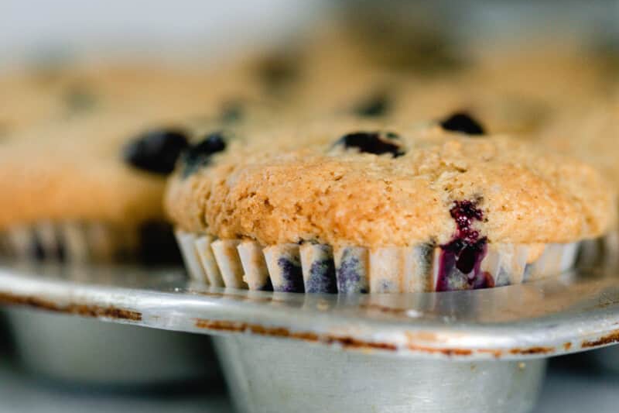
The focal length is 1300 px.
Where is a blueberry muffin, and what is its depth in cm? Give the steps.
Pixel: (381, 208)
Endpoints: (165, 208), (613, 208)
Span in pixels = 613 − 165 = 448 px
Actual span ≈ 8.3 cm
Depth = focal length × actual span / span in pixels = 1300 × 8.3 / 448 = 24.1 cm
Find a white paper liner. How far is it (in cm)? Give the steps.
Pixel: (357, 265)
Endpoints: (186, 265), (572, 265)
Span in pixels = 572 − 186 = 386 px
Actual span ≈ 7.1 cm
Depth = focal length × actual span / span in pixels = 1300 × 7.1 / 386 = 23.9 cm
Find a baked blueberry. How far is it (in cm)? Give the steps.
Pixel: (464, 249)
Endpoints: (466, 200), (468, 285)
Span in pixels = √((468 − 466)² + (285 − 200)²) = 85 px
Actual span ≈ 1.5 cm
Depth = focal length × actual span / span in pixels = 1300 × 1.5 / 85 = 22.9 cm
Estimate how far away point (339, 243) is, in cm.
23.2
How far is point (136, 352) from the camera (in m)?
0.274
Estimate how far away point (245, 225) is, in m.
0.241
